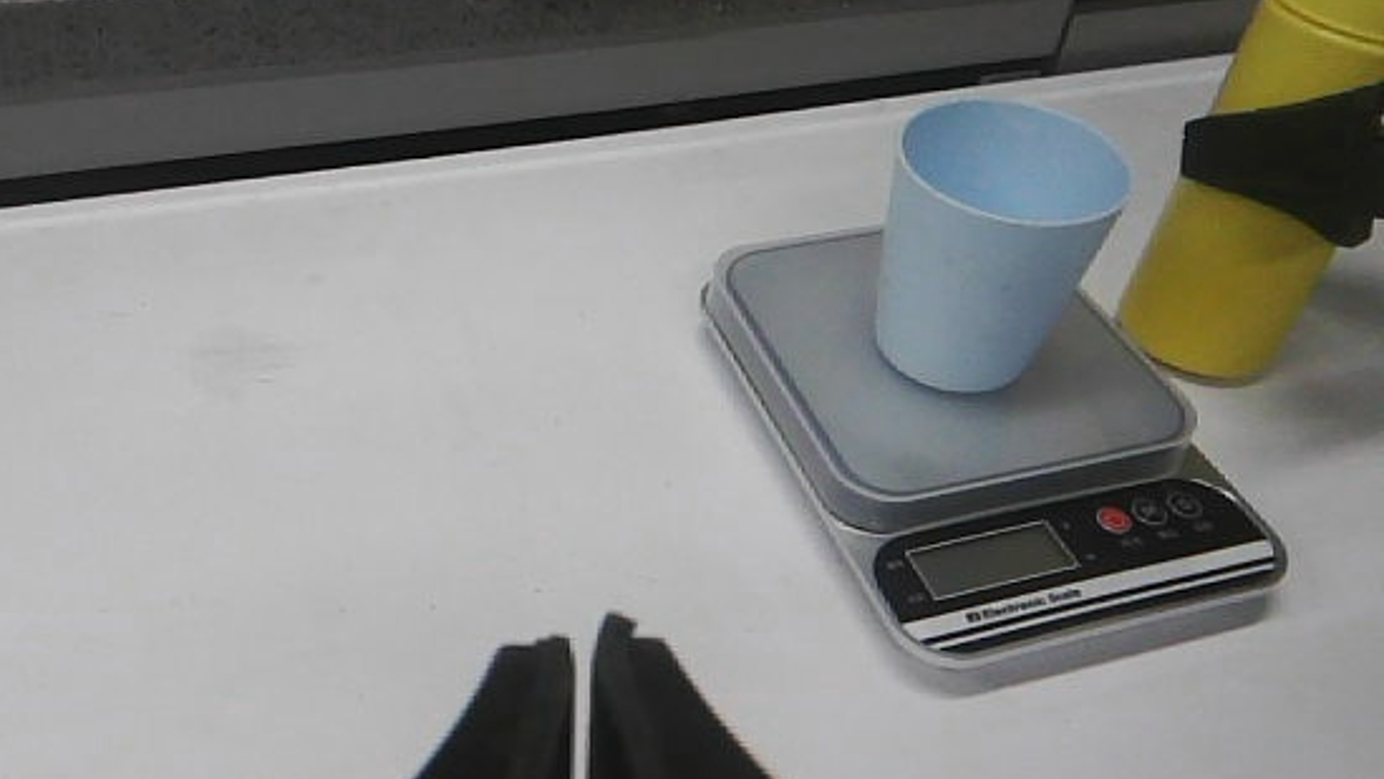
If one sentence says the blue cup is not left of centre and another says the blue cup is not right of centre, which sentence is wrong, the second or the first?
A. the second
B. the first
A

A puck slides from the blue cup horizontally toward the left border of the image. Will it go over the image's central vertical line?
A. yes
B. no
A

